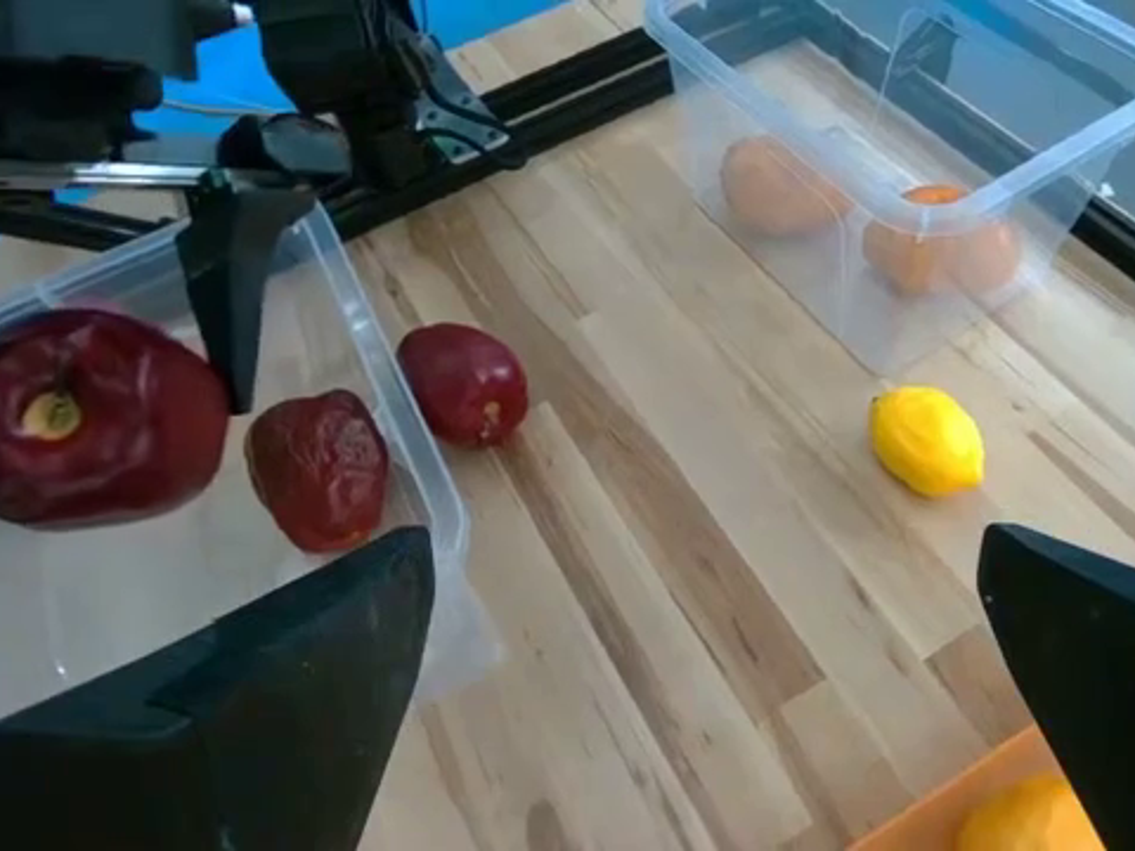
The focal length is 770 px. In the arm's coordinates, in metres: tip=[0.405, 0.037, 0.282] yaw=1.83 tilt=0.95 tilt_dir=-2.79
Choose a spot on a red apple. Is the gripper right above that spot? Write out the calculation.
Red apple: at (76, 403)
Where the gripper would land: (756, 817)
Error right in the image ≈ -0.183 m
Error up in the image ≈ 0.081 m
Image right, in the arm's axes = (cos(yaw), sin(yaw)) = (cos(1.83), sin(1.83)) = (-0.256, 0.967)
Image up, in the arm's axes = (-sin(yaw), cos(yaw)) = (-0.967, -0.256)
Move = error right · image right + error up · image up = -0.183 · (-0.256, 0.967) + 0.081 · (-0.967, -0.256) = (-0.031, -0.198) m
Goal = tip + move = (0.405, 0.037) + (-0.031, -0.198) = (0.374, -0.161) m
Length of the move = √((-0.031)² + (-0.198)²) = 0.200 m
Lined up (within 0.02 m)? 0.200 ≥ 0.02, so no
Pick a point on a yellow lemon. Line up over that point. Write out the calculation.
Yellow lemon: at (928, 440)
Where the gripper would land: (756, 817)
Error right in the image ≈ 0.103 m
Error up in the image ≈ 0.173 m
Image right, in the arm's axes = (cos(yaw), sin(yaw)) = (cos(1.83), sin(1.83)) = (-0.256, 0.967)
Image up, in the arm's axes = (-sin(yaw), cos(yaw)) = (-0.967, -0.256)
Move = error right · image right + error up · image up = 0.103 · (-0.256, 0.967) + 0.173 · (-0.967, -0.256) = (-0.194, 0.055) m
Goal = tip + move = (0.405, 0.037) + (-0.194, 0.055) = (0.211, 0.092) m
Length of the move = √((-0.194)² + 0.055²) = 0.202 m
Lined up before moving (within 0.02 m)? 0.202 ≥ 0.02, so no
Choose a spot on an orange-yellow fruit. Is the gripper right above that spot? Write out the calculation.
Orange-yellow fruit: at (786, 202)
Where the gripper would land: (756, 817)
Error right in the image ≈ 0.041 m
Error up in the image ≈ 0.317 m
Image right, in the arm's axes = (cos(yaw), sin(yaw)) = (cos(1.83), sin(1.83)) = (-0.256, 0.967)
Image up, in the arm's axes = (-sin(yaw), cos(yaw)) = (-0.967, -0.256)
Move = error right · image right + error up · image up = 0.041 · (-0.256, 0.967) + 0.317 · (-0.967, -0.256) = (-0.317, -0.042) m
Goal = tip + move = (0.405, 0.037) + (-0.317, -0.042) = (0.088, -0.005) m
Length of the move = √((-0.317)² + (-0.042)²) = 0.320 m
Lined up (within 0.02 m)? 0.320 ≥ 0.02, so no
